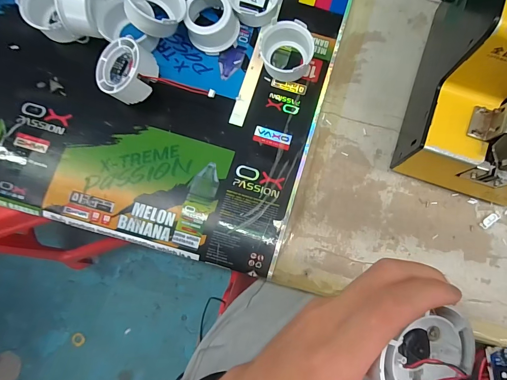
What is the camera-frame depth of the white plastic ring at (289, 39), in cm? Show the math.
Edges: (285, 20), (285, 82)
Real size across the line of sight ≈ 6.3 cm
Size in the image = 82 - 20 = 62 px
Focal length ≈ 310 px
Depth = focal length · real size / size in the image = 310 · 6.3 / 62 = 31.5 cm
